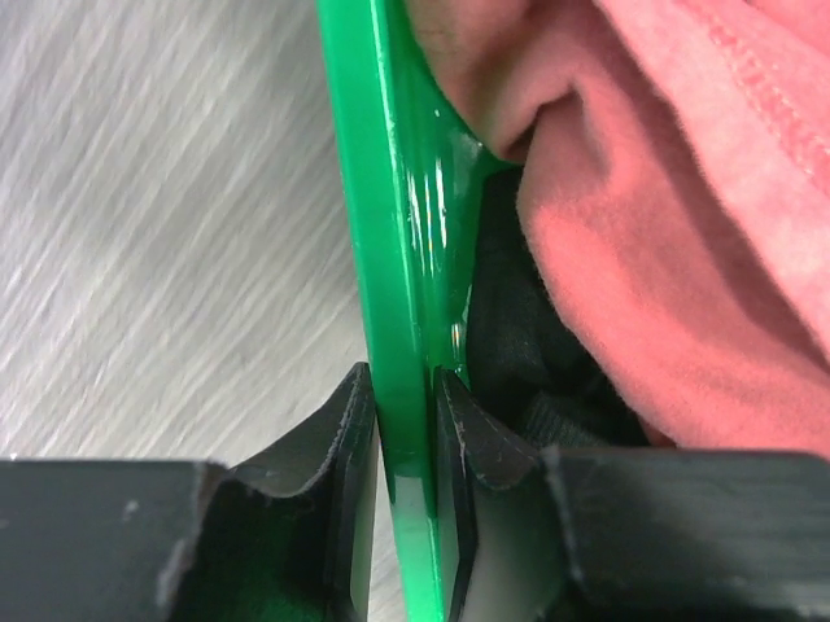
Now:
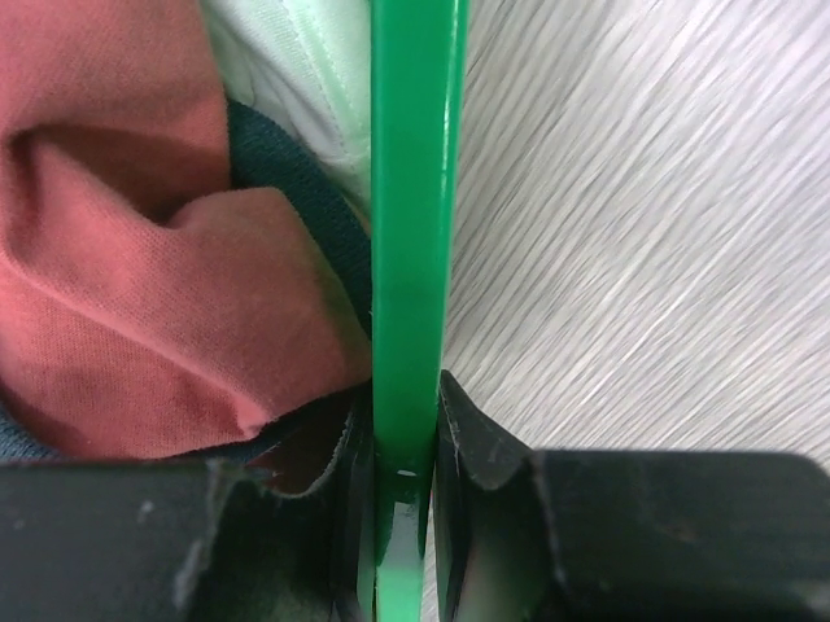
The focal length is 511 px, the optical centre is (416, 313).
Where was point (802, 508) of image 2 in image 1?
on the gripper
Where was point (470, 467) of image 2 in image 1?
on the gripper
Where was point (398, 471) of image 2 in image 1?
moved
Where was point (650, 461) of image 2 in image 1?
on the gripper
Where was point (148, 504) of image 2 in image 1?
on the gripper
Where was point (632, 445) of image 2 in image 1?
out of view
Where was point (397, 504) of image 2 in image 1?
moved
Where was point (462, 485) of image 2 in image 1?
on the gripper
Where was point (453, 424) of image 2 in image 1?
on the gripper
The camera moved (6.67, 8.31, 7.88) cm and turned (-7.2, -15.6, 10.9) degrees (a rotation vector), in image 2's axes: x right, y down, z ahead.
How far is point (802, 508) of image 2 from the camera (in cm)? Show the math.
Same point in image 1: it moves with the camera, so can't triangulate
Depth by eye ≈ 3.2 cm
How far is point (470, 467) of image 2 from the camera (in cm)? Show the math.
Same point in image 1: it moves with the camera, so can't triangulate
Depth by eye ≈ 7.4 cm
